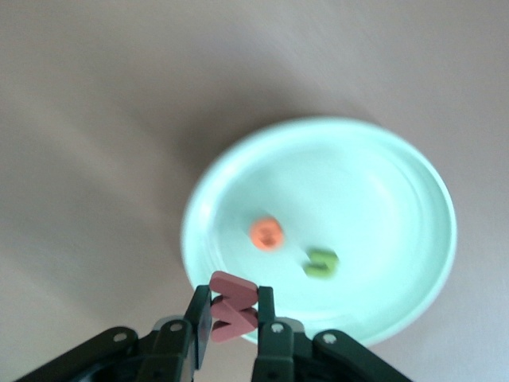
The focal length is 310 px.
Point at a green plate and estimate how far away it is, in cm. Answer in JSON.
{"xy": [318, 231], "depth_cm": 24.7}
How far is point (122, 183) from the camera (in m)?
0.24
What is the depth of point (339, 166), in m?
0.23
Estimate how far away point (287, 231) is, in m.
0.25
